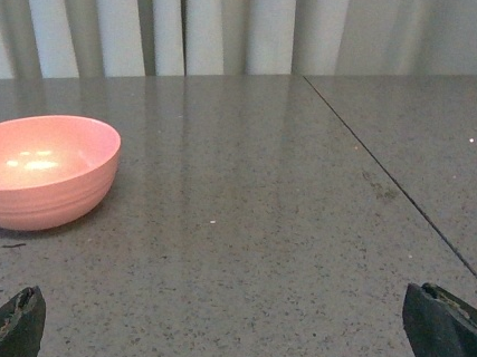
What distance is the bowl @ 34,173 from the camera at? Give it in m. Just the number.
0.40

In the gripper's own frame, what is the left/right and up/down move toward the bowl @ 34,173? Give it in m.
left 0.14; down 0.11

